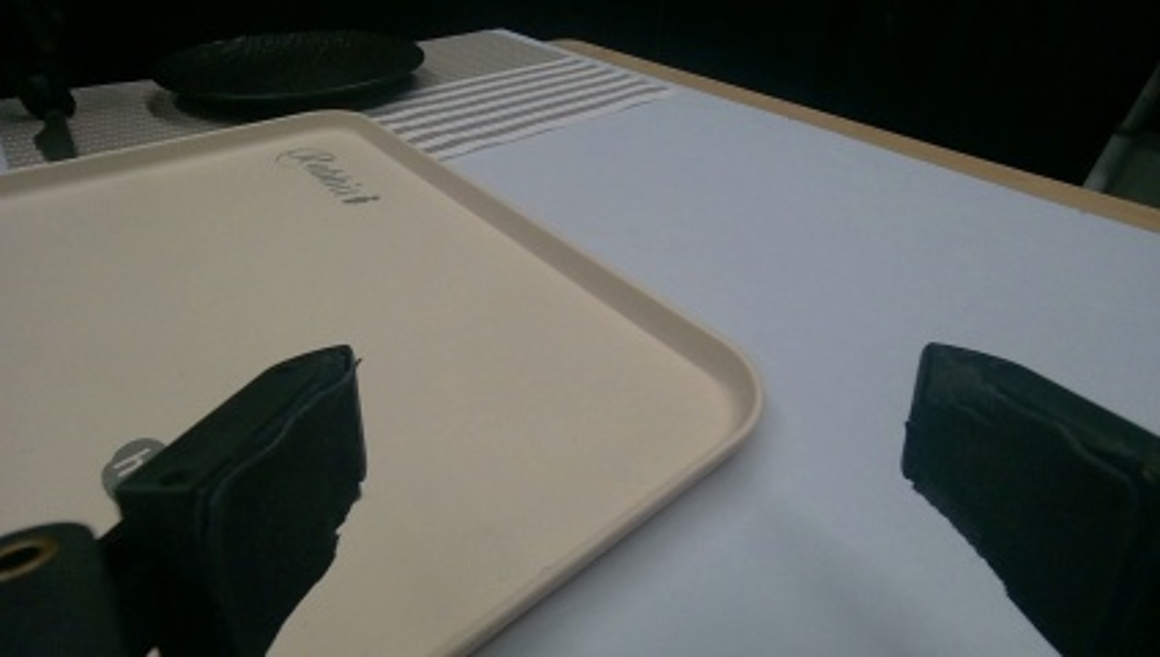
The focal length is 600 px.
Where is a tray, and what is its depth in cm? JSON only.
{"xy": [220, 253], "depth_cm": 28.3}
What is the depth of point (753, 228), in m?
0.312
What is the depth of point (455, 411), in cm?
20.2
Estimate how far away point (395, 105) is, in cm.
45.9
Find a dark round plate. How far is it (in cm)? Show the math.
Pixel: (291, 67)
Endpoints: (154, 68), (417, 68)
Apparent size = 417 - 154 = 263 px
Physical size ~ 21.1 cm
Distance = focal length * physical size / apparent size = 600 * 21.1 / 263 = 48.1 cm
